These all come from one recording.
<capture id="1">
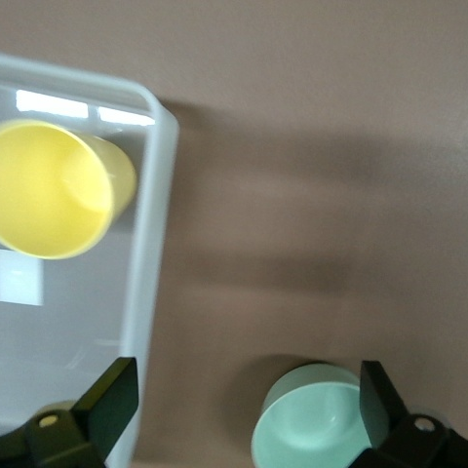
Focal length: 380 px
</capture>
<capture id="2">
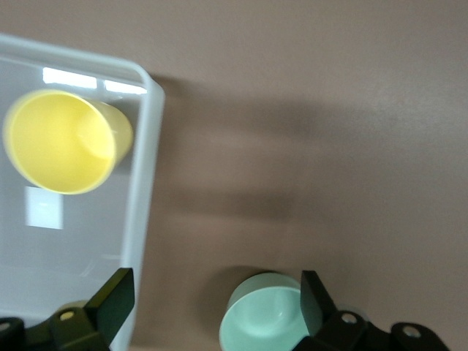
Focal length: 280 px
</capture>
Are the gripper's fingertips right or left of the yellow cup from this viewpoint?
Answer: right
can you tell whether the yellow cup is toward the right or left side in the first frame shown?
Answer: left
